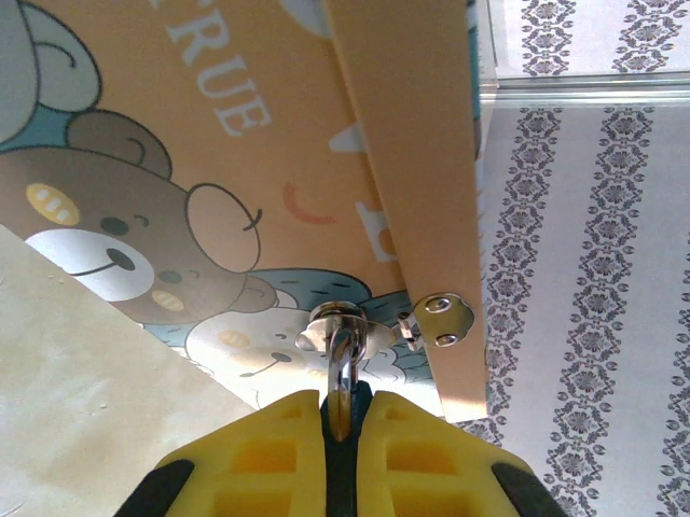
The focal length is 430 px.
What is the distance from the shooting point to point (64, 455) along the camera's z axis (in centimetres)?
13.9

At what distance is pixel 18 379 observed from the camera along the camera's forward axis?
12.3 centimetres

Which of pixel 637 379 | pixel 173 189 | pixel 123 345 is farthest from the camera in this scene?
pixel 637 379

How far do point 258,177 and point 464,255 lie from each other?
1.49 inches

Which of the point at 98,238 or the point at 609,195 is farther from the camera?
the point at 609,195

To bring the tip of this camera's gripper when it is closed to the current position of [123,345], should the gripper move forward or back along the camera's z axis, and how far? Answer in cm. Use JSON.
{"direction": "forward", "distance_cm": 5.9}

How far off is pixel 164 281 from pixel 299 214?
0.040 meters

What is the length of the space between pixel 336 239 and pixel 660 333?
0.705 meters

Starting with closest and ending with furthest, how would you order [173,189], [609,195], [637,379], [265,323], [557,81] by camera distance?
[173,189]
[265,323]
[637,379]
[609,195]
[557,81]

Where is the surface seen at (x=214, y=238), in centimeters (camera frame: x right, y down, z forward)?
(-2.4, -0.4, 8.1)

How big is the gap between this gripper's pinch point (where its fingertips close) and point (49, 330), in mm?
97

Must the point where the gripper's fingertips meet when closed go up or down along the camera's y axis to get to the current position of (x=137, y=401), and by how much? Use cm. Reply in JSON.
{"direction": "down", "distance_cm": 1.9}

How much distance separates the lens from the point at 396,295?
0.293 ft

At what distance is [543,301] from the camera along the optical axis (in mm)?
674

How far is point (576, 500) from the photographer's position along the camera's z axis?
0.588m

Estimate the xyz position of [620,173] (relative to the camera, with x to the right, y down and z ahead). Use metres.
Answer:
(0.455, -0.142, 0.676)

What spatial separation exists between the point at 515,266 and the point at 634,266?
6.59 inches

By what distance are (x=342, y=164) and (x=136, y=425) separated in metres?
0.149

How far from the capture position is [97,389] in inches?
5.76

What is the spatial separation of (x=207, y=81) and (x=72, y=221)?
0.144 feet

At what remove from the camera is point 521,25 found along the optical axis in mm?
639

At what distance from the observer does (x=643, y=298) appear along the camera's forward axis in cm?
61.9

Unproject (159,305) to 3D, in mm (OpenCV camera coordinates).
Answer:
(-44, 11, 103)

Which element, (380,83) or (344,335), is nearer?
(380,83)

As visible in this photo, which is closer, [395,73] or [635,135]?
[395,73]

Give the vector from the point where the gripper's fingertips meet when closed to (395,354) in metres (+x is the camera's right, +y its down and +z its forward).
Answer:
(0.014, -0.010, 0.017)

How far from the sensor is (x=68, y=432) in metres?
0.139
